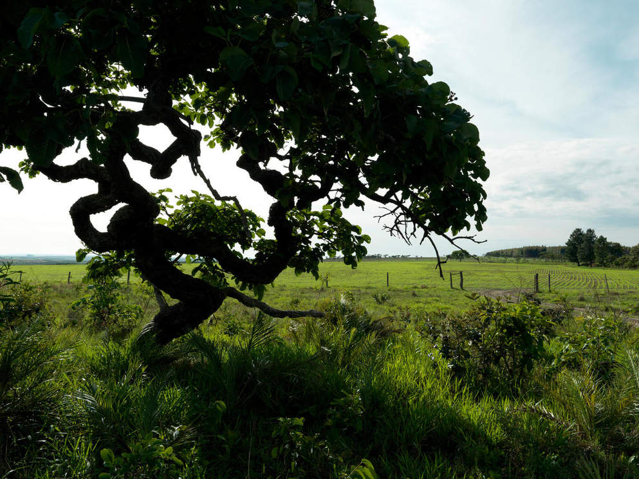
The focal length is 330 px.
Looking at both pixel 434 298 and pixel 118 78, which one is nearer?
pixel 118 78

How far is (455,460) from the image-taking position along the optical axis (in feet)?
9.78

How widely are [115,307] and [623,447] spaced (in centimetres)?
971

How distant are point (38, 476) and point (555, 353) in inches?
275

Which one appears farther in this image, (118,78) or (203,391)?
(118,78)

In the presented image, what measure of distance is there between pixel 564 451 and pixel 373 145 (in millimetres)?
3358

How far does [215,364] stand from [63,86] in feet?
10.1

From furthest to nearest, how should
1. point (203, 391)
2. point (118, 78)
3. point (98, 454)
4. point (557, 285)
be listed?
point (557, 285) > point (118, 78) > point (203, 391) > point (98, 454)

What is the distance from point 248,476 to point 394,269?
7811 cm

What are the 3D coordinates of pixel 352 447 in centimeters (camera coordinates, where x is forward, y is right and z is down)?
(316, 32, 197)

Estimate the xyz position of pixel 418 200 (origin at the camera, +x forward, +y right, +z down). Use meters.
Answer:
(3.29, 0.98, -0.38)

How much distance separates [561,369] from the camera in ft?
16.6

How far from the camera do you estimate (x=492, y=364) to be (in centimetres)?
504

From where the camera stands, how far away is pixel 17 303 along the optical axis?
657 cm

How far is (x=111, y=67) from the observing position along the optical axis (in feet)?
13.2

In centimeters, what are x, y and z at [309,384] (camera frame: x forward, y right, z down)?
(380, -11, 164)

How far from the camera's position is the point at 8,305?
17.0 ft

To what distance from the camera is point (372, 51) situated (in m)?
1.83

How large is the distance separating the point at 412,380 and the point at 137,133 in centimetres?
410

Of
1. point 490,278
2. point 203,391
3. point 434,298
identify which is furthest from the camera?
point 490,278

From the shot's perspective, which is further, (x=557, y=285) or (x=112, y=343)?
(x=557, y=285)

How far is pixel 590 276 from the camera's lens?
4838 centimetres

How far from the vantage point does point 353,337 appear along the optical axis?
5.85 meters
